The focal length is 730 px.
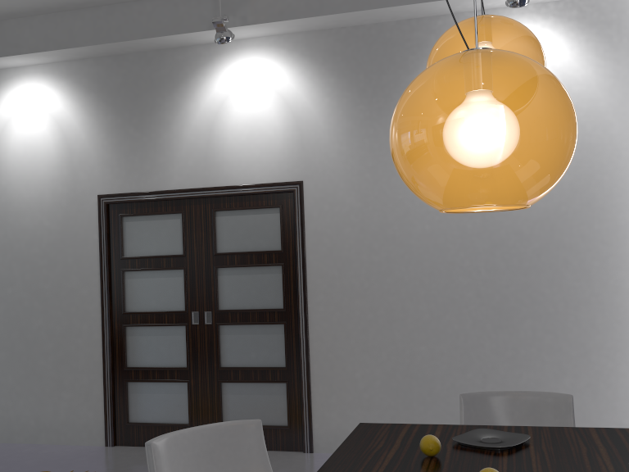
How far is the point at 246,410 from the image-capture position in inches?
223

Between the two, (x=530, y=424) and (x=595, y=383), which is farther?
(x=595, y=383)

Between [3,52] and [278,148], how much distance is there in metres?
2.41

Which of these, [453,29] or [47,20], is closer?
[453,29]

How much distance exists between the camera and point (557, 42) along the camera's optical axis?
5095mm

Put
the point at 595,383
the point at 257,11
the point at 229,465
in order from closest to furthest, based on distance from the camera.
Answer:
the point at 229,465, the point at 595,383, the point at 257,11

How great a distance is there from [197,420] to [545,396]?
3.22m

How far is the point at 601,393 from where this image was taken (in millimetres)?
4959

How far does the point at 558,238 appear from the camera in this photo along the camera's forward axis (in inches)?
199

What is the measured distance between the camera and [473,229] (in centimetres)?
521

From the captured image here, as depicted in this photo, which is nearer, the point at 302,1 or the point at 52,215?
the point at 302,1

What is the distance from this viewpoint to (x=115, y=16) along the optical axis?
5656 mm

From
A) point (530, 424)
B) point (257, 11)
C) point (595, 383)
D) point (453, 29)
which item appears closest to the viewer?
point (453, 29)

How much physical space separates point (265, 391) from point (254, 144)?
192 cm

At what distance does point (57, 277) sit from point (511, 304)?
12.0ft

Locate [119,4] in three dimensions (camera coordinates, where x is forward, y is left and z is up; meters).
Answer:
(5.65, 1.52, 1.80)

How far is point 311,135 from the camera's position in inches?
218

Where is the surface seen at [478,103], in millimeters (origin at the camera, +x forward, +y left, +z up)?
(1260, -284, 229)

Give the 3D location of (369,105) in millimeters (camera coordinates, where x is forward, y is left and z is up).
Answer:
(5425, -412, 974)

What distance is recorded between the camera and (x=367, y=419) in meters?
5.37

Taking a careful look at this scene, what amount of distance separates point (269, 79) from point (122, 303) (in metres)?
2.17

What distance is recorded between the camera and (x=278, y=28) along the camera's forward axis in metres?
5.46

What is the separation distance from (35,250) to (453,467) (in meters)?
4.82
